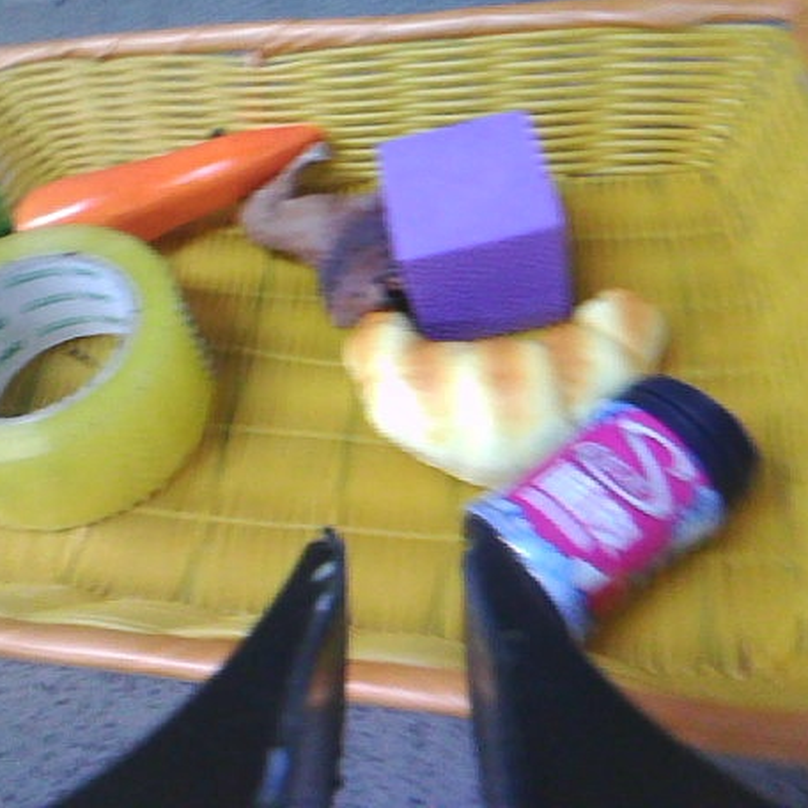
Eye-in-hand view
Ignoring left-right and up-down, how far ahead of the fingers along the approach axis is the croissant? Answer in millimetres. No need to be exact. -> 164mm
With respect to the TCP, which is closer, the toy carrot or the purple foam block? -> The purple foam block
Left or right of the claw is the croissant? -> Right
Distance from the jaw tips to the pink-labelled can along the approach axis? Answer in millimetres. No need to be exact. -> 115mm
How far left/right must the TCP travel to sit in line with the pink-labelled can? Answer in millimetres. No need to be exact. -> 64mm right
